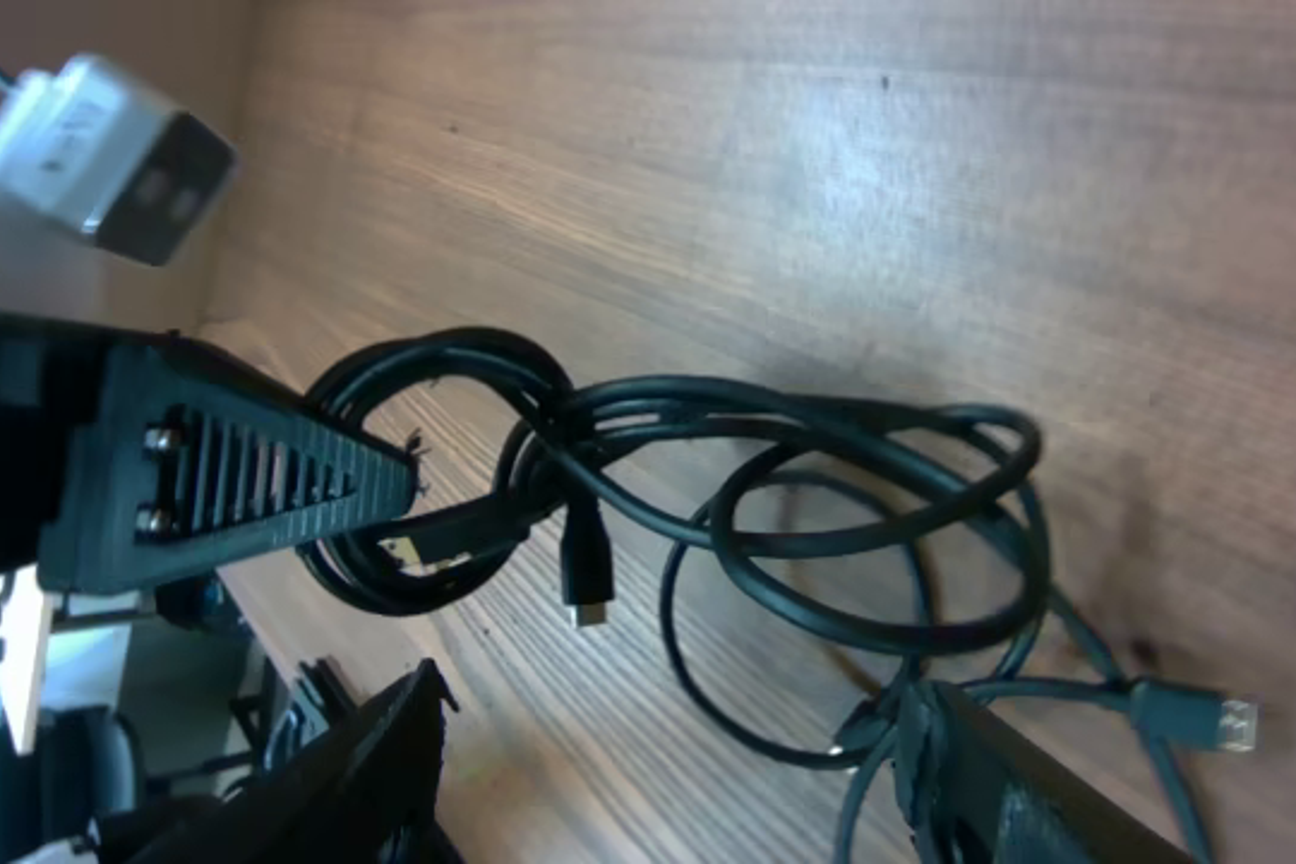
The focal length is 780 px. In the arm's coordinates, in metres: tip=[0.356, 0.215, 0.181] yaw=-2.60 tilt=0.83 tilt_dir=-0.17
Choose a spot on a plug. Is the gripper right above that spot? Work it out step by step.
Plug: pixel (1203, 721)
Going straight down, the gripper lands at: (1073, 578)
Error right in the picture ≈ 0.035 m
Error up in the picture ≈ -0.034 m
Picture right, in the arm's axes = (cos(yaw), sin(yaw)) = (cos(-2.60), sin(-2.60)) = (-0.857, -0.516)
Picture up, in the arm's axes = (-sin(yaw), cos(yaw)) = (0.516, -0.857)
Move = error right * picture right + error up * picture up = 0.035 * (-0.857, -0.516) + (-0.034) * (0.516, -0.857) = (-0.048, 0.011) m
Goal = tip + move = (0.356, 0.215) + (-0.048, 0.011) = (0.308, 0.226) m
Length of the move = sqrt((-0.048)^2 + 0.011^2) = 0.049 m
Lined up (within 0.02 m)? 0.049 >= 0.02, so no
